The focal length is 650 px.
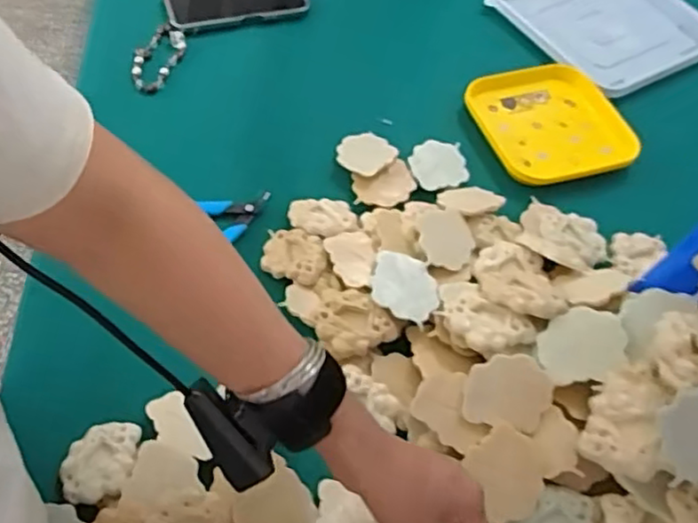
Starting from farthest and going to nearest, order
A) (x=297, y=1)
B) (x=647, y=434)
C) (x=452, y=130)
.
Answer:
(x=297, y=1), (x=452, y=130), (x=647, y=434)

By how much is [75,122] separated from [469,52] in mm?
586

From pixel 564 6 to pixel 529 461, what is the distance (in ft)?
1.973

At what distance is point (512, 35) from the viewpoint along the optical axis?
813 millimetres

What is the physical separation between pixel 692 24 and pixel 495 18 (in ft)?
0.763

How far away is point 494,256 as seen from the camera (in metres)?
0.600

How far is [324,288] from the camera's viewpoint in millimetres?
572

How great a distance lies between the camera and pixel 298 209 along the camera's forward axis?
62.3 cm

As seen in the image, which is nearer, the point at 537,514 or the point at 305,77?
the point at 537,514

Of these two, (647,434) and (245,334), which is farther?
(647,434)

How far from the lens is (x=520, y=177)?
2.292ft

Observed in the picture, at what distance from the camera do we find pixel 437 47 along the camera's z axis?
78.5cm

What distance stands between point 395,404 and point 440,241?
6.09 inches

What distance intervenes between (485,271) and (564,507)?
19.0cm

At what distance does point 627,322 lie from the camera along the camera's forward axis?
0.539 meters

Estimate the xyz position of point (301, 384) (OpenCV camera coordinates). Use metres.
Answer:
(-0.029, 0.070, 0.370)

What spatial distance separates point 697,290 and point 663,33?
454mm

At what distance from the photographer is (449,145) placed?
0.702m

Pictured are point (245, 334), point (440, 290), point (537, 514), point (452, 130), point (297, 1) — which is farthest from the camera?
point (297, 1)

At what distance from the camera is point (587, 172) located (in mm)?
699

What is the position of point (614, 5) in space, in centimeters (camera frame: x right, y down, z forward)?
(32.2, -32.2, 88.0)

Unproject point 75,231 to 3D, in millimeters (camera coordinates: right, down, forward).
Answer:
(-141, -16, 316)

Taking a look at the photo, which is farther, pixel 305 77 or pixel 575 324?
pixel 305 77
